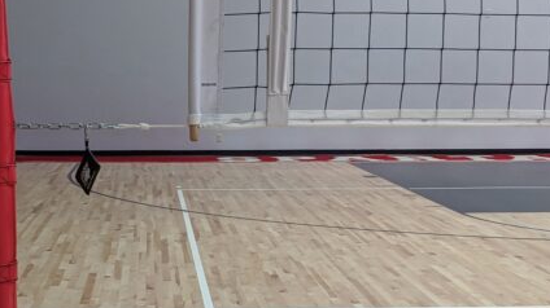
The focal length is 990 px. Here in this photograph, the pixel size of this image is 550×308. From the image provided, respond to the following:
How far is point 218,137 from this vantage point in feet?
40.5

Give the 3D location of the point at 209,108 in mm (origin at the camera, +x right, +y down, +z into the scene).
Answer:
(-288, -200, 4348)

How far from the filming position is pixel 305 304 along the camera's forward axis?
217 inches

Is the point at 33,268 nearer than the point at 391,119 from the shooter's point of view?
No

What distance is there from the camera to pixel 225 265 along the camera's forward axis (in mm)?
6483

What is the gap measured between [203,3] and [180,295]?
204cm

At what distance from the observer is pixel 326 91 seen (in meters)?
13.1

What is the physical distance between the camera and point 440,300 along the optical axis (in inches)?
222

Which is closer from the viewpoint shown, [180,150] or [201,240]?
[201,240]

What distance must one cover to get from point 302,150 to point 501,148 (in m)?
2.75

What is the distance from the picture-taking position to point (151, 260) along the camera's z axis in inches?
260

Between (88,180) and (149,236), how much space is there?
0.66m

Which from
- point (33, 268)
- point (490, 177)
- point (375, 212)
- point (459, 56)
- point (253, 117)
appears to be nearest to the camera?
point (253, 117)

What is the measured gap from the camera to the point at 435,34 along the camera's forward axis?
518 inches

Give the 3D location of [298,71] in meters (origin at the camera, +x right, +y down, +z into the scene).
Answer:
(0.30, -1.06, 13.01)

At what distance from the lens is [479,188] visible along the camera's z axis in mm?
10353

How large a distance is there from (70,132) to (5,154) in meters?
10.6

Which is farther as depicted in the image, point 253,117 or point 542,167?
point 542,167

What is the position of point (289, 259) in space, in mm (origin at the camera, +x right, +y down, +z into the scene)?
(100, 720, 6739)

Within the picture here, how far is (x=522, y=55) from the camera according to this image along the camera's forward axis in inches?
523

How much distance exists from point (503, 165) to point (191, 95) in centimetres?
876

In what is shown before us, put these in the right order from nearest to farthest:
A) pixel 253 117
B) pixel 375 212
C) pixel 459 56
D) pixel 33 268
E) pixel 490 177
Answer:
pixel 253 117 → pixel 33 268 → pixel 375 212 → pixel 490 177 → pixel 459 56

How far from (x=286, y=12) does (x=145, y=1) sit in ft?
28.6
